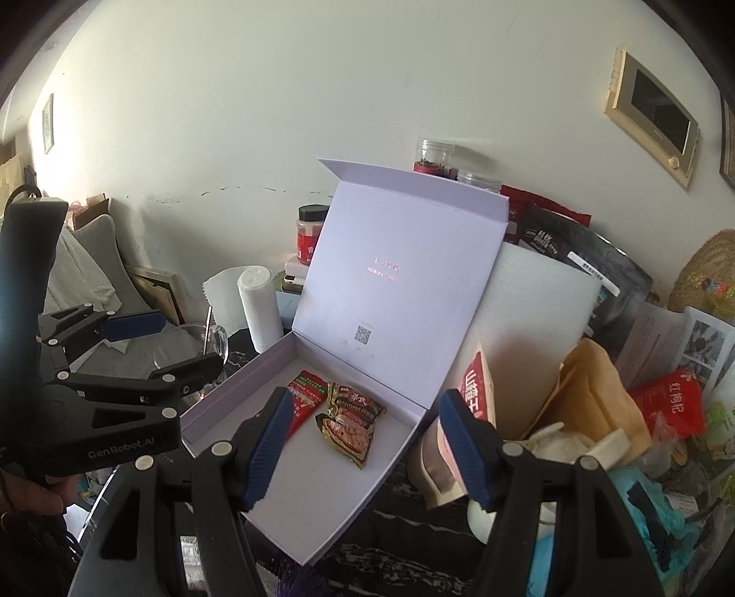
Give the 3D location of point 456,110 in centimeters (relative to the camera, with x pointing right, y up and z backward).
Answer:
(14.1, 32.1, -33.4)

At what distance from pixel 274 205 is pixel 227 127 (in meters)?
0.22

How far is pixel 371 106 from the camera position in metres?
0.37

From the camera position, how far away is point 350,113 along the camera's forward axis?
38.5cm

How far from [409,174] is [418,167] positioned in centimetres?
16.4

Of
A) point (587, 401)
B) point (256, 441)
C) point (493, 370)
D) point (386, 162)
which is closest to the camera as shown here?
point (256, 441)

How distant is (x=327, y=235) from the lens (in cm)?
36.2

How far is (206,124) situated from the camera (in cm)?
44.5

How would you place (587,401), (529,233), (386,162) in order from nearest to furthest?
(587,401), (529,233), (386,162)

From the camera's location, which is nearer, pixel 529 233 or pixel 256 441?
pixel 256 441

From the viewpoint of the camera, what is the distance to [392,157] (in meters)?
0.41

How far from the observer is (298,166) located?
1.541 feet

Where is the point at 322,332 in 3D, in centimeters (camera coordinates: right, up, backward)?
(-5.8, -2.0, -37.6)

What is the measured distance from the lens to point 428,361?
0.30m

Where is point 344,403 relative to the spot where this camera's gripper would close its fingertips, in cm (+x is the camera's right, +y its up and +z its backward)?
(-2.6, -6.6, -19.5)

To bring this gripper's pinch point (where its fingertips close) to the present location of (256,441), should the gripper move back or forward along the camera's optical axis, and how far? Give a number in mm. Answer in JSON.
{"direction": "back", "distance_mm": 51}

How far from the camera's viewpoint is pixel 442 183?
9.40 inches

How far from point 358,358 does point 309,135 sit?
39.9cm

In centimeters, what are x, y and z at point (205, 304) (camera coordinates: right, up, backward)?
(-51.6, 4.2, -80.6)

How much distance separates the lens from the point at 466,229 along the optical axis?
0.27 meters

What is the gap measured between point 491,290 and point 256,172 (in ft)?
1.65

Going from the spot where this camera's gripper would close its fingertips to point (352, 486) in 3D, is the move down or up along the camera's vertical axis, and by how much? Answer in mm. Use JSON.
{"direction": "down", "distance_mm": 157}

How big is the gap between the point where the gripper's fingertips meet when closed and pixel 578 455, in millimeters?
175

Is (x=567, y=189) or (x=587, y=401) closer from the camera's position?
(x=587, y=401)

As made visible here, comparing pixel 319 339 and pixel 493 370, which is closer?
pixel 493 370

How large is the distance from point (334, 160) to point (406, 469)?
375 mm

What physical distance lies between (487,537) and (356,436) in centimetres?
19.6
